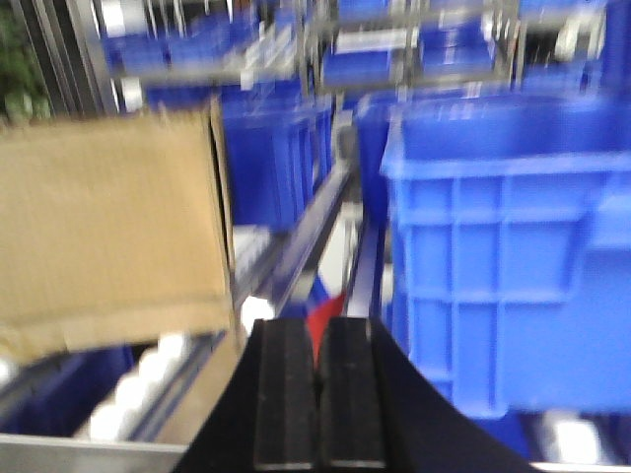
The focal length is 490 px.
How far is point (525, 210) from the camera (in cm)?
27.1
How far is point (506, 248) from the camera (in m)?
0.28
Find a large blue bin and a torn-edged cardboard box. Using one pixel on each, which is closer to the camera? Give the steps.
Large blue bin: pixel (509, 187), depth ~ 26.6 cm
Torn-edged cardboard box: pixel (116, 231), depth ~ 41.3 cm
Depths: 26.6 < 41.3
Answer: large blue bin
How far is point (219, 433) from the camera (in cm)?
7.5
